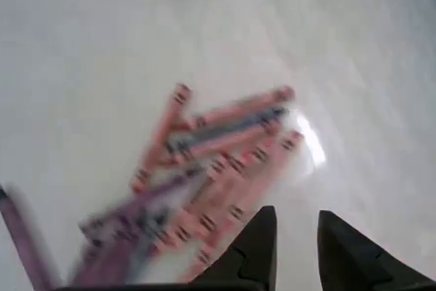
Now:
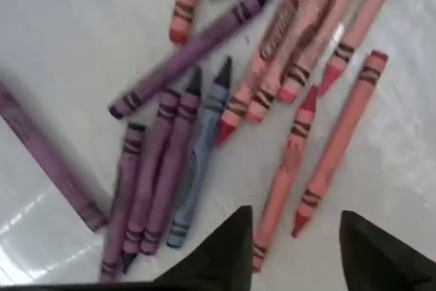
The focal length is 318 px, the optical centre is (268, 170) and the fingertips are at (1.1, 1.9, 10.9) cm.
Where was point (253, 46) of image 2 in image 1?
[181, 201]
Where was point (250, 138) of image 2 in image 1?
[170, 259]
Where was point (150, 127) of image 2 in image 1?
[104, 243]
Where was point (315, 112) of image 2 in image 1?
[216, 247]
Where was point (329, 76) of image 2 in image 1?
[226, 226]
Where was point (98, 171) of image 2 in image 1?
[61, 265]
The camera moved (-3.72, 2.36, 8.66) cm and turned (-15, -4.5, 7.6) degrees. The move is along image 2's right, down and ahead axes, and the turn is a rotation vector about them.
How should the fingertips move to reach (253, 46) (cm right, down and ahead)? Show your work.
In image 1: (181, 201)
Lens distortion: small
Corrected for the turn = (181, 201) rotated by (15, 4.5, -7.6) degrees = (206, 127)
Shift in y = 127 - 46 = 81 px
Pixels from centre = 127 - 170 = -43 px
Depth = (focal length * move down - pixels from centre * move ahead) / shift = (318 * 2.36 - (-43) * 8.66) / 81 = (750.48 - (-372.38)) / 81 = 1122.86 / 81 = 13.9 cm
Right of the camera = (x - centre x) * depth / focal length = (253 - 268) * 13.9 / 318 = -0.7 cm
Down from the camera = (y - centre y) * depth / focal length = (46 - 170) * 13.9 / 318 = -5.4 cm
Offset = (right, down, depth) - fingertips = (-0.7, -5.4, 13.9) - (1.1, 1.9, 10.9) = (-1.8, -7.3, 3.0) cm
Between the fingers? no
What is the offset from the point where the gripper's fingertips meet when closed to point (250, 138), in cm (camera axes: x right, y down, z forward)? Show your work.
In image 1: (170, 259)
Lens distortion: small
Corrected for the turn = (170, 259) rotated by (15, 4.5, -7.6) degrees = (207, 183)
Shift in y = 183 - 138 = 45 px
Pixels from centre = 183 - 170 = 13 px
Depth = (focal length * move down - pixels from centre * move ahead) / shift = (318 * 2.36 - 13 * 8.66) / 45 = (750.48 - 112.58) / 45 = 637.9 / 45 = 14.2 cm
Right of the camera = (x - centre x) * depth / focal length = (250 - 268) * 14.2 / 318 = -0.8 cm
Down from the camera = (y - centre y) * depth / focal length = (138 - 170) * 14.2 / 318 = -1.4 cm
Offset = (right, down, depth) - fingertips = (-0.8, -1.4, 14.2) - (1.1, 1.9, 10.9) = (-1.9, -3.3, 3.3) cm
Between the fingers? no
